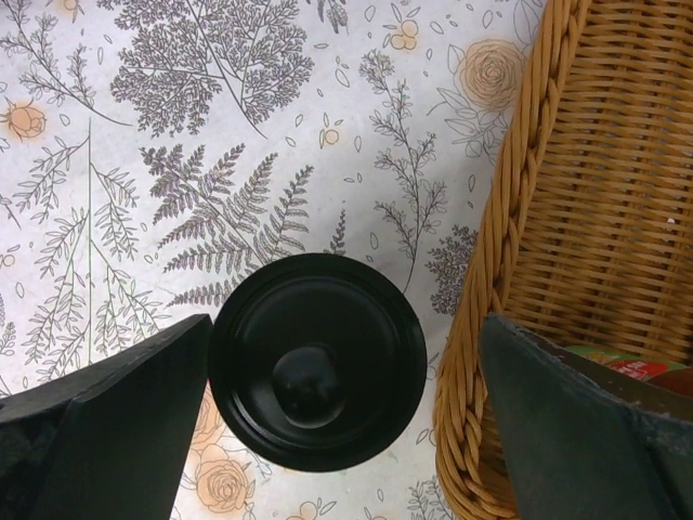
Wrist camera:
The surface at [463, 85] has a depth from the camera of 25 cm.
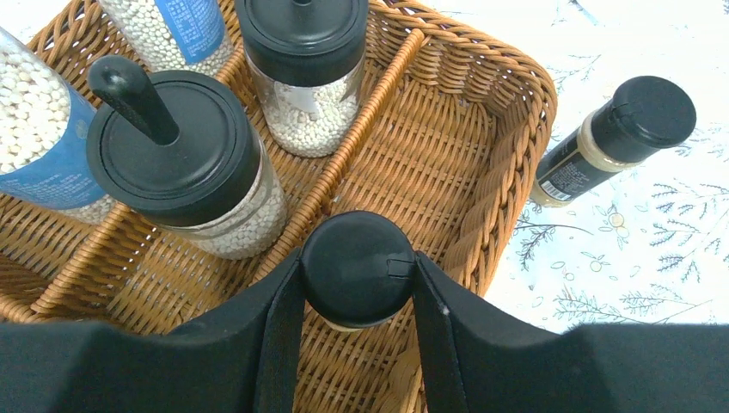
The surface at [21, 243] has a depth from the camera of 23 cm.
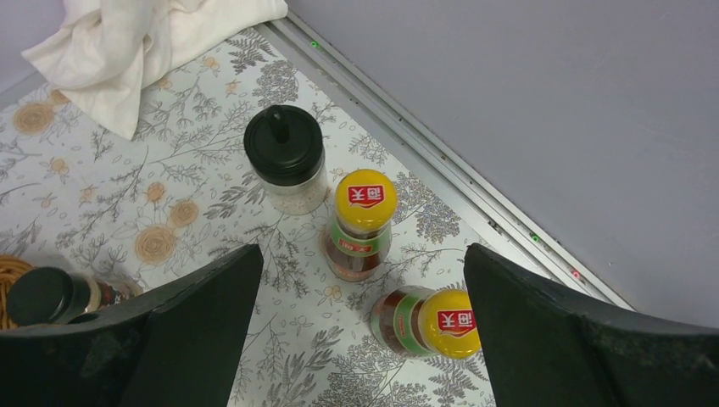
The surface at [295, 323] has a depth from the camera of 35 cm.
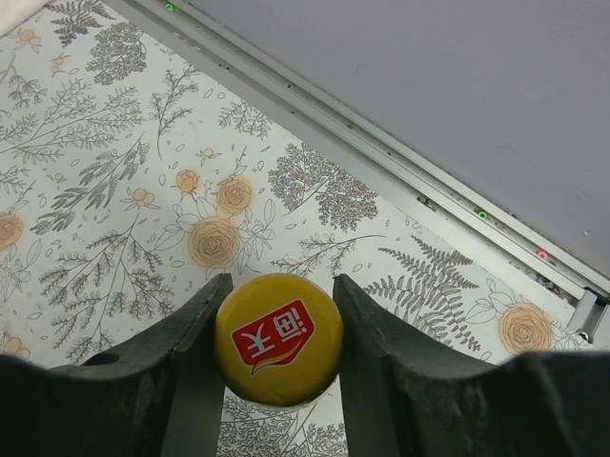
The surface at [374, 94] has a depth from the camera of 37 cm.
